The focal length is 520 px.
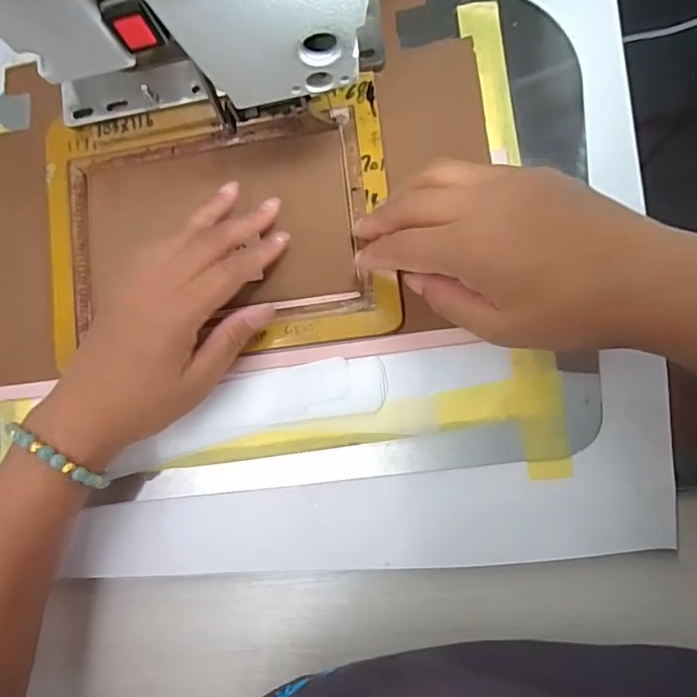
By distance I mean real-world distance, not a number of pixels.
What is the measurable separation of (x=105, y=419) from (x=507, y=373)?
227 millimetres

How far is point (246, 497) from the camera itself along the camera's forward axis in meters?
0.320

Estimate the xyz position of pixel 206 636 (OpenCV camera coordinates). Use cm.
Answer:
(-9.2, 18.7, 32.2)

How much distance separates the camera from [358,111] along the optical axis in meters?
0.344

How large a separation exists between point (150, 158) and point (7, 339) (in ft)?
0.531

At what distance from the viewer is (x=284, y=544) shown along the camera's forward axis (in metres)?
0.316

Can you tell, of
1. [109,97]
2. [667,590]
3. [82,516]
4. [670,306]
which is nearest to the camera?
[670,306]

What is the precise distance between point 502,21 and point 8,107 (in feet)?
1.135

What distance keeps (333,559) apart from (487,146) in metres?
0.272

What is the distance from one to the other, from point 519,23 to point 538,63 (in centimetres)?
3.0

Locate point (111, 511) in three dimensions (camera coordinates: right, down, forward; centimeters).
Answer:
(-15.0, 10.4, 32.1)

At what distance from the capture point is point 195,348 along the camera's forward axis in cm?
29.5

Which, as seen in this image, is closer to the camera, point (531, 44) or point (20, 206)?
point (531, 44)

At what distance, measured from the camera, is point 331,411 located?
31.9 cm

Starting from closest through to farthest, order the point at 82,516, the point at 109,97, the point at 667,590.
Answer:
the point at 667,590
the point at 82,516
the point at 109,97

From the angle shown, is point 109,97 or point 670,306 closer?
point 670,306

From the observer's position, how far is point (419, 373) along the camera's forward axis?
31.6cm

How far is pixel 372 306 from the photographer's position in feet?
1.065

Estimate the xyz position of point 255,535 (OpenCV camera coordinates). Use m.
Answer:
(-0.058, 0.118, 0.318)

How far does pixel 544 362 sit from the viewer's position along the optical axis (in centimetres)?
30.5

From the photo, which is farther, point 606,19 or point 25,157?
point 25,157

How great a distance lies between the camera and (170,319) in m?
0.281

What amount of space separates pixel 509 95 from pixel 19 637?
431 mm
